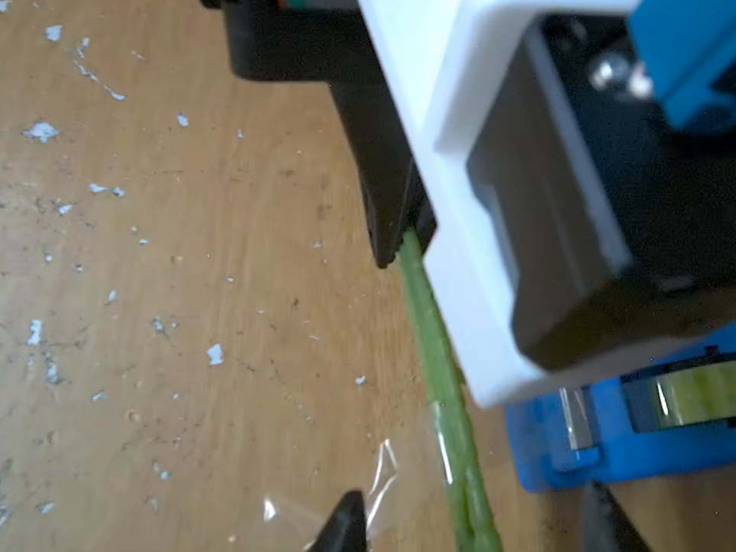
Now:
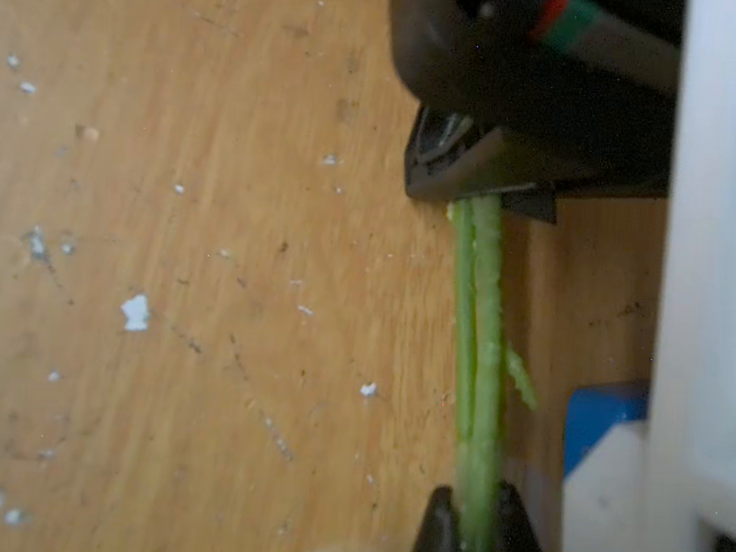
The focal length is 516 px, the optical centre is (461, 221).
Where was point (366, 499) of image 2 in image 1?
[368, 448]
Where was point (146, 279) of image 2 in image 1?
[218, 334]
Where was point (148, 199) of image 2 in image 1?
[214, 289]
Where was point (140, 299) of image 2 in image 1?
[217, 346]
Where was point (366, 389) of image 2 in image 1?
[359, 380]
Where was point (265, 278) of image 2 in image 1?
[287, 322]
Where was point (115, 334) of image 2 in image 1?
[206, 368]
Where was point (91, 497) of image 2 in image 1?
[204, 461]
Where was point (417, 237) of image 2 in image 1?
[380, 280]
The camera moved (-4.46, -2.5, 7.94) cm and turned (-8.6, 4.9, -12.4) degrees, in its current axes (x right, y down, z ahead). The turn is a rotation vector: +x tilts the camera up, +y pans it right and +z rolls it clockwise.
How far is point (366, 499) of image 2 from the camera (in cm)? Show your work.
In image 1: (368, 448)
Lens distortion: small, but non-square pixels can throw off triangulation
Depth: about 13.2 cm
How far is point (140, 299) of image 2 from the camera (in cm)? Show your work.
In image 1: (217, 346)
Lens distortion: small, but non-square pixels can throw off triangulation
Depth: about 12.1 cm
